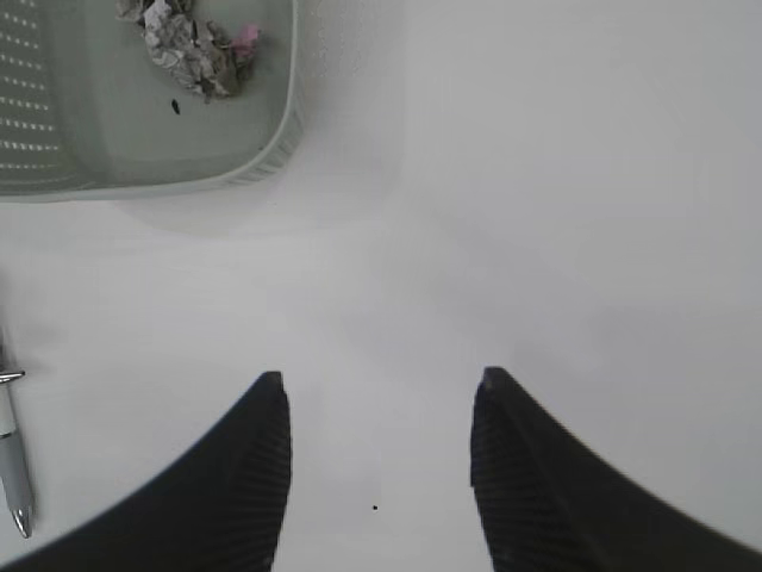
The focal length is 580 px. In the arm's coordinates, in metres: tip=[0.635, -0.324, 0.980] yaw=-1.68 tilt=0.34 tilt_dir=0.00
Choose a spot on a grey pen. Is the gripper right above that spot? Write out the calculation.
Grey pen: at (14, 473)
Spot straight below the gripper: (384, 281)
Gap right in the image: about -0.191 m
Gap up in the image: about -0.099 m
Image right, in the arm's axes = (cos(yaw), sin(yaw)) = (cos(-1.68), sin(-1.68)) = (-0.109, -0.994)
Image up, in the arm's axes = (-sin(yaw), cos(yaw)) = (0.994, -0.109)
Move = gap right * image right + gap up * image up = -0.191 * (-0.109, -0.994) + (-0.099) * (0.994, -0.109) = (-0.078, 0.201) m
Target = tip + move = (0.635, -0.324) + (-0.078, 0.201) = (0.557, -0.123) m
Distance to move = sqrt((-0.078)^2 + 0.201^2) = 0.216 m
Lined up (within 0.02 m)? 0.216 >= 0.02, so no
